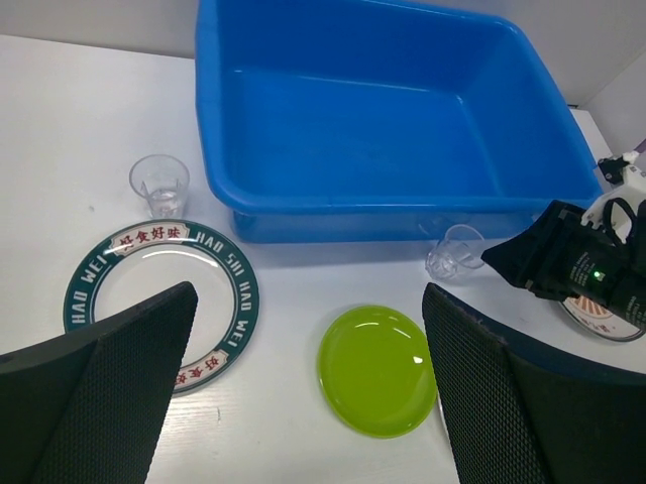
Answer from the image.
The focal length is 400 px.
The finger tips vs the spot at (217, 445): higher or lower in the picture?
higher
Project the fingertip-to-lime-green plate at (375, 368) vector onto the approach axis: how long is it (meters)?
0.105
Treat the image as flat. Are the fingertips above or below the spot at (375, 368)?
above
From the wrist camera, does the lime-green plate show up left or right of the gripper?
right
